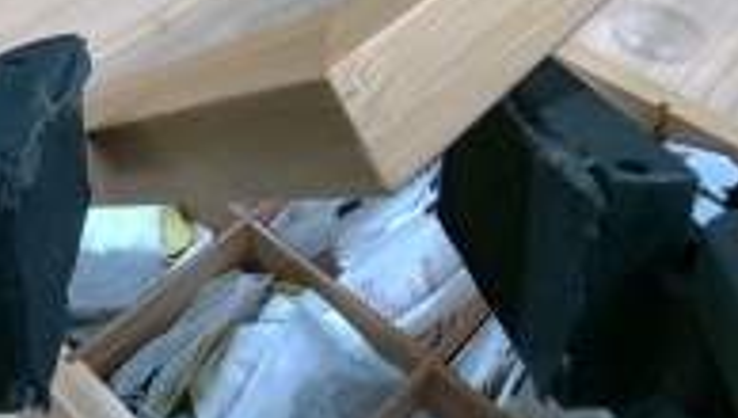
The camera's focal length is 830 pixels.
Camera distance of pixel (237, 245)?
~25.3cm
Estimate how far from the lens pixel (401, 115) is.
~8.3cm
From where this photo was taken, how far away is pixel (720, 74)?
~44.3cm
Give me the range from the camera to pixel (492, 412).
~22.8cm
